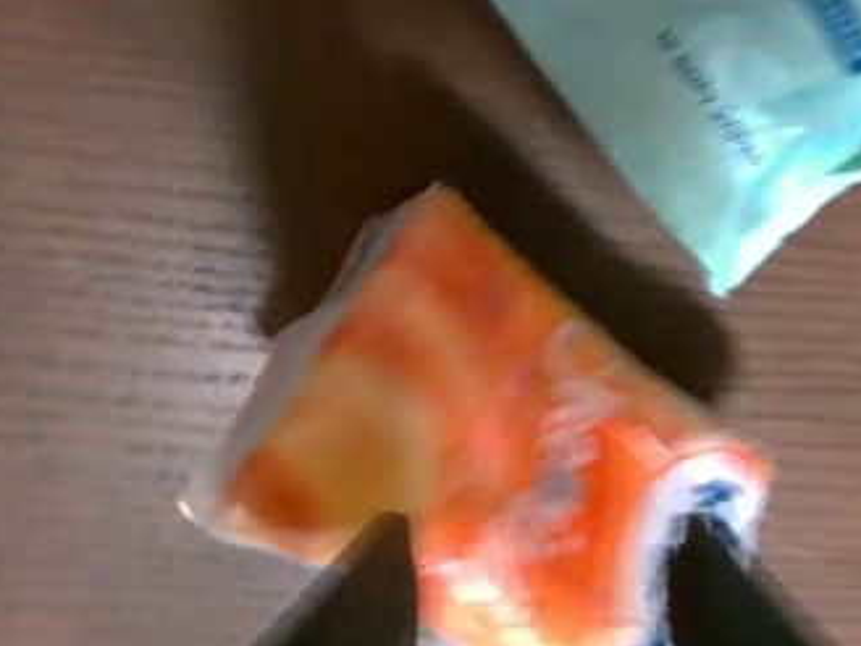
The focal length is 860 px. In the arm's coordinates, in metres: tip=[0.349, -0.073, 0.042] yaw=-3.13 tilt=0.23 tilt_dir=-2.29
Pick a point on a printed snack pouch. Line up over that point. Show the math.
Printed snack pouch: pixel (452, 408)
Spot straight below the gripper: (511, 491)
Gap right in the picture ≈ -0.007 m
Gap up in the picture ≈ 0.010 m
Picture right, in the arm's axes = (cos(yaw), sin(yaw)) = (cos(-3.13), sin(-3.13)) = (-1.000, -0.012)
Picture up, in the arm's axes = (-sin(yaw), cos(yaw)) = (0.012, -1.000)
Move = gap right × picture right + gap up × picture up = -0.007 × (-1.000, -0.012) + 0.010 × (0.012, -1.000) = (0.007, -0.010) m
New position = tip + move = (0.349, -0.073) + (0.007, -0.010) = (0.356, -0.083) m
Length of the move = √(0.007² + (-0.010)²) = 0.012 m
Lined up before moving (within 0.02 m)? 0.012 < 0.02, so yes
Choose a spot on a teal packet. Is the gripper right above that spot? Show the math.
Teal packet: pixel (754, 74)
Spot straight below the gripper: (511, 491)
Gap right in the picture ≈ 0.031 m
Gap up in the picture ≈ 0.052 m
Picture right, in the arm's axes = (cos(yaw), sin(yaw)) = (cos(-3.13), sin(-3.13)) = (-1.000, -0.012)
Picture up, in the arm's axes = (-sin(yaw), cos(yaw)) = (0.012, -1.000)
Move = gap right × picture right + gap up × picture up = 0.031 × (-1.000, -0.012) + 0.052 × (0.012, -1.000) = (-0.030, -0.052) m
New position = tip + move = (0.349, -0.073) + (-0.030, -0.052) = (0.319, -0.125) m
Length of the move = √((-0.030)² + (-0.052)²) = 0.060 m
Lined up (within 0.02 m)? 0.060 ≥ 0.02, so no
